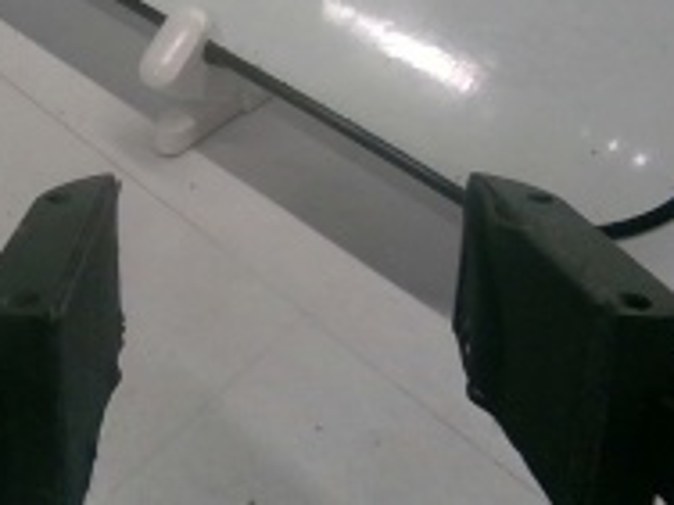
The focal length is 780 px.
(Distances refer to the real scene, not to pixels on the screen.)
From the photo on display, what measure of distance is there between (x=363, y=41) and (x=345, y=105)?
1.5 centimetres

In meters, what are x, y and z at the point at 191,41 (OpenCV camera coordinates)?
(-0.035, -0.051, 0.183)

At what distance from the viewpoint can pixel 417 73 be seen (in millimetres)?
170

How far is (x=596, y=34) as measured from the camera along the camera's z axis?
159 millimetres

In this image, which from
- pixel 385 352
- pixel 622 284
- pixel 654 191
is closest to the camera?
pixel 622 284

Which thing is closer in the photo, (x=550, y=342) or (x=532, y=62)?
(x=550, y=342)

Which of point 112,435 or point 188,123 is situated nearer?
point 112,435

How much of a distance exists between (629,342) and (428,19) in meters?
0.112

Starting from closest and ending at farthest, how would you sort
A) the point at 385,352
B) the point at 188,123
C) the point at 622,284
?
1. the point at 622,284
2. the point at 385,352
3. the point at 188,123

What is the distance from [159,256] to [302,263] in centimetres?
3.5

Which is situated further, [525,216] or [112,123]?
[112,123]

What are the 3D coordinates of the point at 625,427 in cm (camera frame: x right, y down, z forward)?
(2.6, 1.6, 7.8)

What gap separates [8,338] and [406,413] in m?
0.111

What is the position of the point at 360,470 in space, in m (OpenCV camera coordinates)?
(0.004, 0.043, 0.160)

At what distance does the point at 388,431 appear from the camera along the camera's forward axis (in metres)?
0.165

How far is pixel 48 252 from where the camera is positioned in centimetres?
8.0

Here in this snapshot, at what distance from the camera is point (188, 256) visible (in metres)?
0.187

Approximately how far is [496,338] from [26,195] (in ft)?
0.467

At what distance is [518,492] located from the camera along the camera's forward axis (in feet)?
0.526

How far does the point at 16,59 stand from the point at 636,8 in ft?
0.561

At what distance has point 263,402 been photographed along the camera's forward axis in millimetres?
166

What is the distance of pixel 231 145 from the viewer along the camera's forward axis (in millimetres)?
210

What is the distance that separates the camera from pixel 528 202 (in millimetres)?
97
